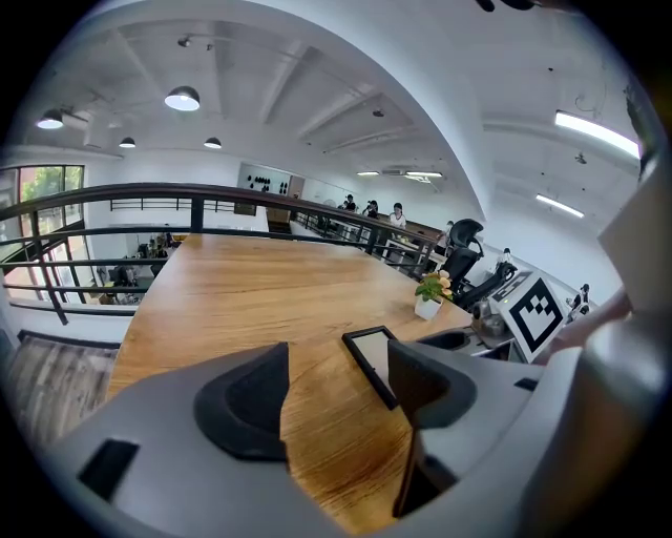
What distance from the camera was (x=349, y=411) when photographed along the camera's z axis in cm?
16.4

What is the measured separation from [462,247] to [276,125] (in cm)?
581.8

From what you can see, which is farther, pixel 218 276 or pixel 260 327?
pixel 218 276

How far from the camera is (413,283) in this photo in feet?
2.38

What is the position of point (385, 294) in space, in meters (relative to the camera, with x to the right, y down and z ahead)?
(0.170, 0.096, 0.526)

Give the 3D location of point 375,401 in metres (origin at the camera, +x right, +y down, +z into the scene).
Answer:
(0.056, 0.193, 0.183)

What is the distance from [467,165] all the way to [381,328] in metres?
3.02

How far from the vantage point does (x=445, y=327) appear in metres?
0.42

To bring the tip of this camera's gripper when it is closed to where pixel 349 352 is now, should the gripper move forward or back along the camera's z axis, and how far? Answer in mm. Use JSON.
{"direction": "forward", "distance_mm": 152}

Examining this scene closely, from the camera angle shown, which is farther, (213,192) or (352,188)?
(352,188)

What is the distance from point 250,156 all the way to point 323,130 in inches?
97.39

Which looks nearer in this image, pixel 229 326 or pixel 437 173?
pixel 229 326

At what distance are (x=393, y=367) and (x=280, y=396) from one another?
2.59 inches

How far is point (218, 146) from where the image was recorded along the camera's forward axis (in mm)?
3304

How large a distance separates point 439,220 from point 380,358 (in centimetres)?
573.4

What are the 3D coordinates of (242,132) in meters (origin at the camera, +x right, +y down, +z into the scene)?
(-2.856, -4.061, 3.522)

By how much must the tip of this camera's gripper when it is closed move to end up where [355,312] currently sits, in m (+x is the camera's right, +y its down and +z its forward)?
(0.039, 0.061, 0.274)

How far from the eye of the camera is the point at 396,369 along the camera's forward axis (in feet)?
0.25

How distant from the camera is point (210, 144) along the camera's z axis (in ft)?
10.21

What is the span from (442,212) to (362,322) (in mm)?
5709

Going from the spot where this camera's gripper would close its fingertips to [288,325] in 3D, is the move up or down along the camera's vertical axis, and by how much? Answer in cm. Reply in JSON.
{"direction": "down", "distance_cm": 5.8}

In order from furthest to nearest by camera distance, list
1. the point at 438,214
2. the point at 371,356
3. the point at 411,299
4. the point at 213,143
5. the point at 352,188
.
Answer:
the point at 352,188 → the point at 438,214 → the point at 213,143 → the point at 411,299 → the point at 371,356

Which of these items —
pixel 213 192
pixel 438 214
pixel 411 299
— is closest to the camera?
pixel 411 299

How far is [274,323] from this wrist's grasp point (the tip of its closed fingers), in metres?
0.22

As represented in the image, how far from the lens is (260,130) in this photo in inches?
147.38

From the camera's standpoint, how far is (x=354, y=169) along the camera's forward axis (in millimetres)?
5757

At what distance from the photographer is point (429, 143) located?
3054mm
